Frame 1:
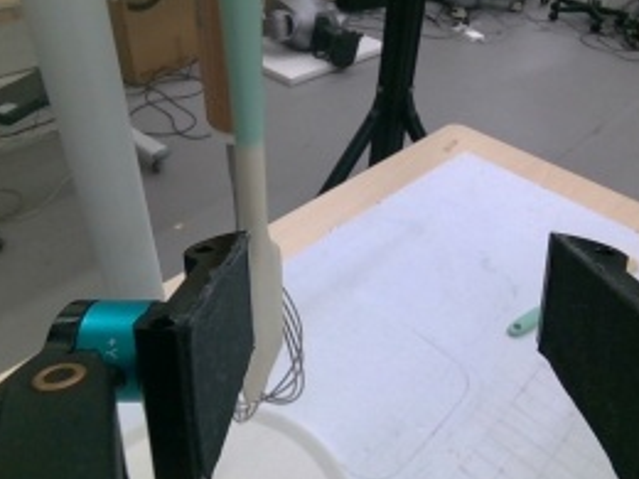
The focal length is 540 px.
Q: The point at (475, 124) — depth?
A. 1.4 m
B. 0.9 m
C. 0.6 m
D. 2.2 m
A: D.
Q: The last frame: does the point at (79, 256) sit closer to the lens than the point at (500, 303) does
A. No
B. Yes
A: A.
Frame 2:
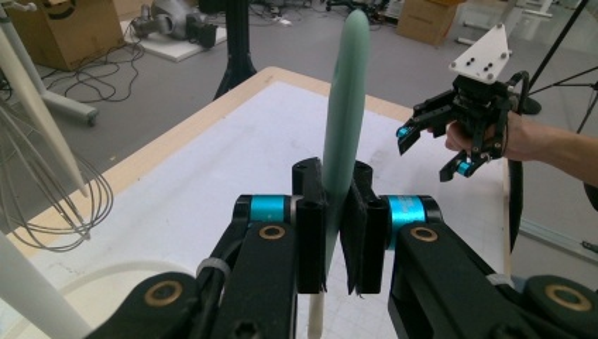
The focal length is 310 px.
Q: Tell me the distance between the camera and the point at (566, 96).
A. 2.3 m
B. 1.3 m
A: A.
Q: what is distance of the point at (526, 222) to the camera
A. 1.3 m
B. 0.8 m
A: A.
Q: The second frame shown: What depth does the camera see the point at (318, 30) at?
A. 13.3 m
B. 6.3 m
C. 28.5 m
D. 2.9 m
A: D.
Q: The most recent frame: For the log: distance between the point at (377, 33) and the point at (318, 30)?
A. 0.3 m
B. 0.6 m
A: B.
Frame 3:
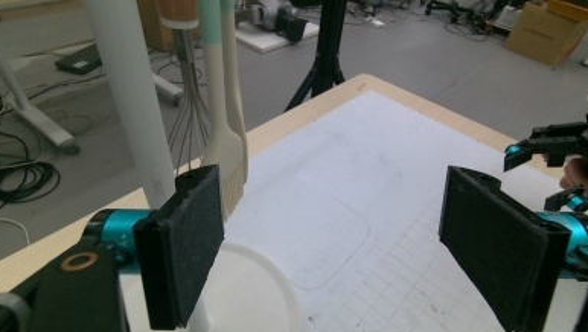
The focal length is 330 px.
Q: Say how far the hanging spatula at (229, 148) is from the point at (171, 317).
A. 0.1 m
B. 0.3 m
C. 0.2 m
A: A.
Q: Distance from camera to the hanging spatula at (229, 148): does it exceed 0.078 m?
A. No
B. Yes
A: B.
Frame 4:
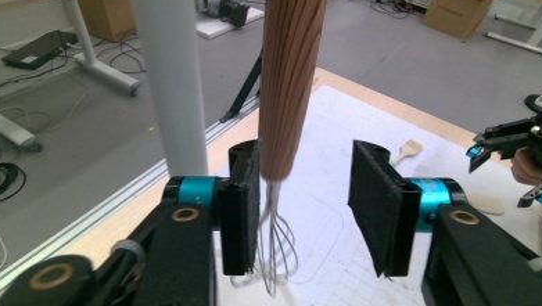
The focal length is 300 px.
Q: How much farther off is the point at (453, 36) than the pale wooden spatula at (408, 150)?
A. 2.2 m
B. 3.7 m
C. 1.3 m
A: A.
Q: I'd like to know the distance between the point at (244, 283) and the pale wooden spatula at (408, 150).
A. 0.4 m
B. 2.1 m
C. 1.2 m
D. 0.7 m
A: A.
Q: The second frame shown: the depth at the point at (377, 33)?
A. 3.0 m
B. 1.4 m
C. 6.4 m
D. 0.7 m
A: A.
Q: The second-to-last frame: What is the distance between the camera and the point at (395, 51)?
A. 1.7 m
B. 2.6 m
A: B.
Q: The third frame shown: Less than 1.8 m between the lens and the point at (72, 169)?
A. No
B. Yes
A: B.
